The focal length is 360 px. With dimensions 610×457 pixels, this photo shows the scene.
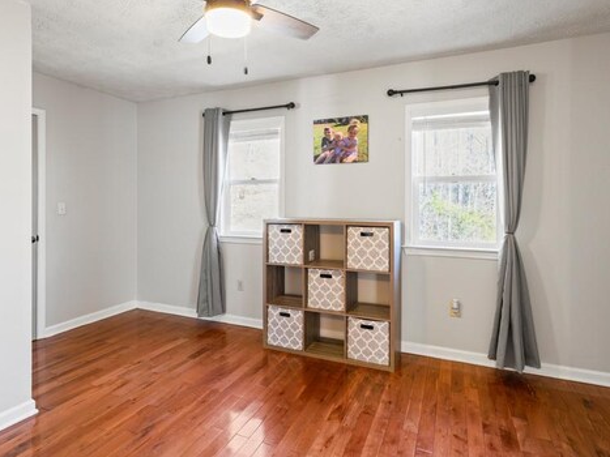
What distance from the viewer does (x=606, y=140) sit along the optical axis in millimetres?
2614

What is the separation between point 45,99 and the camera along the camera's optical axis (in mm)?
3500

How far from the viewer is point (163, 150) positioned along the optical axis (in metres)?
4.32

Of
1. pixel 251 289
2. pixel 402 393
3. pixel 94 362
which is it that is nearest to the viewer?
pixel 402 393

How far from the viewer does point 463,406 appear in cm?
245

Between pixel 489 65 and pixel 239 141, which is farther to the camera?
pixel 239 141

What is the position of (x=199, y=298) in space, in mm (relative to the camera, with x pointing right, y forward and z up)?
(-1140, 3968, -745)

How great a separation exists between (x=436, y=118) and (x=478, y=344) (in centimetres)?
194

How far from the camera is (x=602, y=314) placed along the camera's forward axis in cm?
269

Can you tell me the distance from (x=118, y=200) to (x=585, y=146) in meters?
4.62

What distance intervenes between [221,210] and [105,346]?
5.54ft

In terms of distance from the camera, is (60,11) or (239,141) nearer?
(60,11)

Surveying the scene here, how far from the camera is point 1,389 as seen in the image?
219 centimetres

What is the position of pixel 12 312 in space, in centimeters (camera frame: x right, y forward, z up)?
(-176, 223, -50)

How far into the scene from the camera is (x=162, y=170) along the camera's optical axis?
4.35 m

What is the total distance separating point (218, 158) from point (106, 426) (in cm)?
256

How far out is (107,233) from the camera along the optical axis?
13.8 feet

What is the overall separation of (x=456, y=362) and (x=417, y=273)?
0.79 meters

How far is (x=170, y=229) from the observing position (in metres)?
4.35

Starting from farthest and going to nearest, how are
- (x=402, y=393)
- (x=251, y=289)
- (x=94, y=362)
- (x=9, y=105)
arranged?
1. (x=251, y=289)
2. (x=94, y=362)
3. (x=402, y=393)
4. (x=9, y=105)

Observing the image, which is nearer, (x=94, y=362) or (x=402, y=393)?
(x=402, y=393)

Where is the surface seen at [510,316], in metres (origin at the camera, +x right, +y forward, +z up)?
(1.56, 2.79, -0.66)

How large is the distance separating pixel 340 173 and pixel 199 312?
211cm
